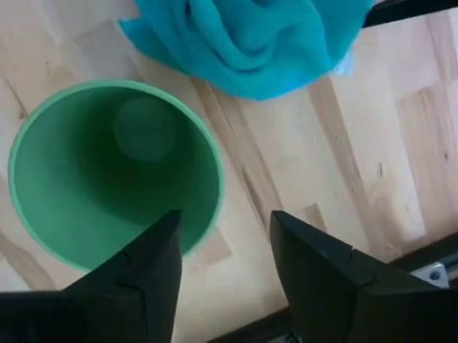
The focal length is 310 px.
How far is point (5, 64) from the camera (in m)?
0.22
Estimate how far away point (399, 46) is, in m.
0.24
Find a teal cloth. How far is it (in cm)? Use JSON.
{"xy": [258, 46], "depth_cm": 18.5}
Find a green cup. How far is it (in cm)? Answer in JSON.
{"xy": [115, 158], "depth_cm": 22.7}
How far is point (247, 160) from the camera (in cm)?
25.7
